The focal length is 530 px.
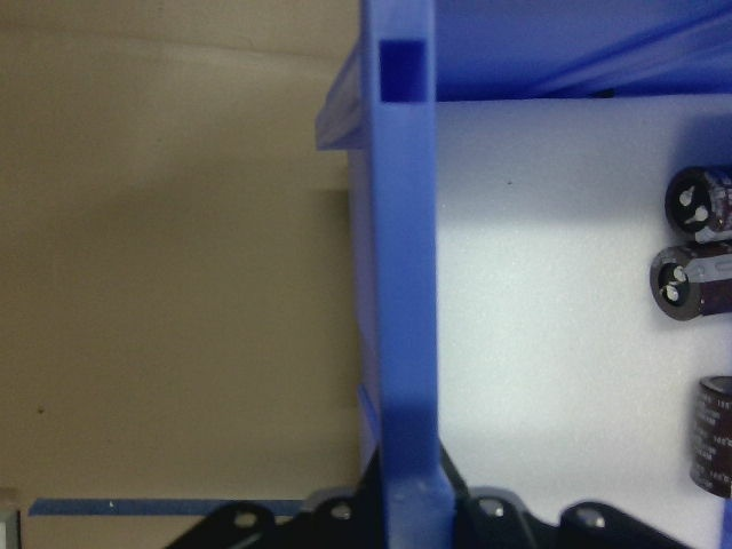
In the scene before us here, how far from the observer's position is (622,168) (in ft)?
0.70

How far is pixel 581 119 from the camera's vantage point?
8.18 inches

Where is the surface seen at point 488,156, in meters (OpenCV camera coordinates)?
(0.046, -0.046, 0.207)

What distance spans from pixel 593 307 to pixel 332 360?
0.14 meters

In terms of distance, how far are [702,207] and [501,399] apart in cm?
11.1

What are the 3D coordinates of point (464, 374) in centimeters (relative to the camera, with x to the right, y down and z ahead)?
(4.0, 4.3, 22.5)

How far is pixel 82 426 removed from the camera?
0.28 m

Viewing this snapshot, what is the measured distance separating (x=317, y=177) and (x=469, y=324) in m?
0.12

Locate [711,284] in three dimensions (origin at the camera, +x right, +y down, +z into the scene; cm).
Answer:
(13.5, 0.4, 20.8)

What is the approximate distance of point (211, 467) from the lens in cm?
29.6

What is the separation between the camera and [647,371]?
0.23m

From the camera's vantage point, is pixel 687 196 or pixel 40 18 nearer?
pixel 687 196

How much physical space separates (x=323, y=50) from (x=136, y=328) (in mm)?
175

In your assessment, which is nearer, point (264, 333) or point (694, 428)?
point (694, 428)

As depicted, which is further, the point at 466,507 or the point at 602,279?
the point at 602,279

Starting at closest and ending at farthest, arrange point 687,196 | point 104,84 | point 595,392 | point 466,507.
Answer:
point 466,507 < point 687,196 < point 595,392 < point 104,84

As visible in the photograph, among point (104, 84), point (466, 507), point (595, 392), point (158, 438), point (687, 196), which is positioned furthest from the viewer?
point (158, 438)

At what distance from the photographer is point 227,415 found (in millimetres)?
294

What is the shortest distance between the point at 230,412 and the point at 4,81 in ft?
0.66

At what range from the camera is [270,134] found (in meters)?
0.27

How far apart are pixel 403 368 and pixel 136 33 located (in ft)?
0.79

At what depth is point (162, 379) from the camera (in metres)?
0.29

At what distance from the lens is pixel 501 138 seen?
0.677 ft
